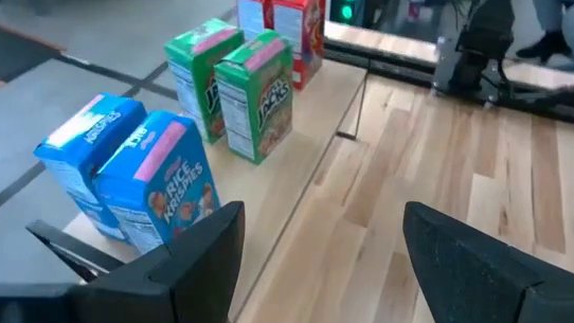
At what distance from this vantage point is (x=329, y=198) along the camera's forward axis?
1.763 feet

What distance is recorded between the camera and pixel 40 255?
1.414 m

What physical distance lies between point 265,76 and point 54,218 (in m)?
1.602

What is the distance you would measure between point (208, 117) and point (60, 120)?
200.5 centimetres

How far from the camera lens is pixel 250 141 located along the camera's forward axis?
0.364 m

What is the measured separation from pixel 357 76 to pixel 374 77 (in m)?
0.268

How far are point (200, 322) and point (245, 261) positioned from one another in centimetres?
25.0

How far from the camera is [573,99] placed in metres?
0.620

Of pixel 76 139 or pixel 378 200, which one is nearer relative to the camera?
pixel 76 139

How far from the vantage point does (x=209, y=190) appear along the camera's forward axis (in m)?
0.310

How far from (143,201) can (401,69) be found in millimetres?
668

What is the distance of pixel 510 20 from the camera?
1.882ft

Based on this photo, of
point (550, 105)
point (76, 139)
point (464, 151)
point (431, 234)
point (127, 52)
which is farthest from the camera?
point (127, 52)

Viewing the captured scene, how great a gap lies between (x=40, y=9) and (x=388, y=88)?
10.917 ft

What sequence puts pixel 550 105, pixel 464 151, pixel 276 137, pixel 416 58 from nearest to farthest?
1. pixel 276 137
2. pixel 464 151
3. pixel 550 105
4. pixel 416 58

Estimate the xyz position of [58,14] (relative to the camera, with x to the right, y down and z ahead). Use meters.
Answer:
(-1.893, -1.222, 2.866)

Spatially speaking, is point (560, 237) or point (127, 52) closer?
point (560, 237)

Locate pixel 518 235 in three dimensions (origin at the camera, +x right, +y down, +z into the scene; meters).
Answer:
(0.336, 0.108, 0.484)

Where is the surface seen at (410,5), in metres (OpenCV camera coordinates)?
(0.860, -1.084, 2.339)

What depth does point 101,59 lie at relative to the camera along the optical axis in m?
2.401

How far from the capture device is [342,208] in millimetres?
525

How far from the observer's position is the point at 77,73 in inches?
90.22
